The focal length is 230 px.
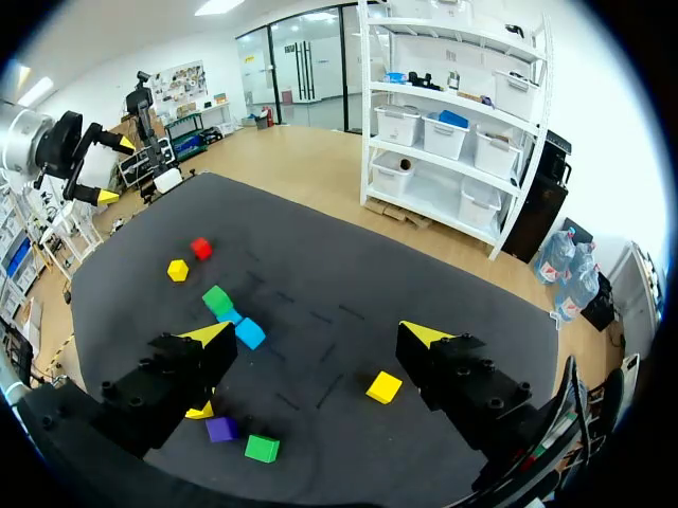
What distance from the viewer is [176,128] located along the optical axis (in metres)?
2.57

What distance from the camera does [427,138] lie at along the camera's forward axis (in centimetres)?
110.2

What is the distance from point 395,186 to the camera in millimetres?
1443

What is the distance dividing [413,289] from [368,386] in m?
0.17

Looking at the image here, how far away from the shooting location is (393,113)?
112.8 centimetres

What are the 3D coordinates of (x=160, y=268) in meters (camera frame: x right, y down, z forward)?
(-0.370, 0.048, 0.403)

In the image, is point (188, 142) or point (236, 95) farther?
point (236, 95)

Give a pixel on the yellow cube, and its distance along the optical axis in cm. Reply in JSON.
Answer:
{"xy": [384, 386], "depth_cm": 21.6}

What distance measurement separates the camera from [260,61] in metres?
2.71

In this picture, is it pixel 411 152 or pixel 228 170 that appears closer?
pixel 411 152

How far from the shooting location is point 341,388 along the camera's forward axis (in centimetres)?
24.3

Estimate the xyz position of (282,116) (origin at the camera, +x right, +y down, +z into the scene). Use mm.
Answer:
(-735, -2228, 3328)

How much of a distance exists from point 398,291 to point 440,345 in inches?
11.13

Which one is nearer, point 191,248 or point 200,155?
point 191,248

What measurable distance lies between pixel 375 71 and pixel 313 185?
3.678ft

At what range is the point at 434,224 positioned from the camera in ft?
4.82

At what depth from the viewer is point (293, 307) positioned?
13.24 inches

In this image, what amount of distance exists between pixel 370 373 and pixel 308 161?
2.30 m
